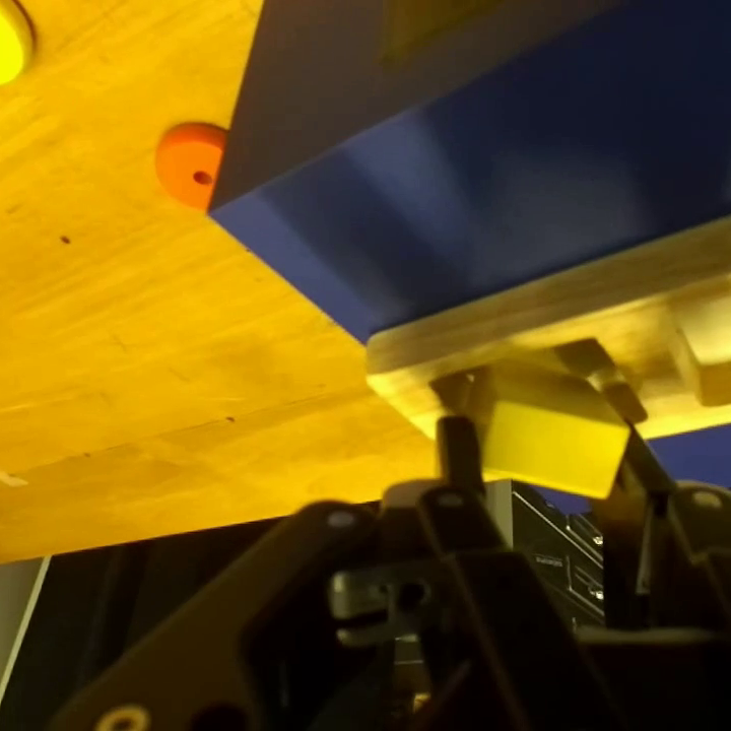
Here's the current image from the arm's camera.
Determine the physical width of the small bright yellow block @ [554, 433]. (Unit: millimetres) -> It's about 34 mm across.
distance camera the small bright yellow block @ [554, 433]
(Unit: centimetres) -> I'd say 15.4 cm.
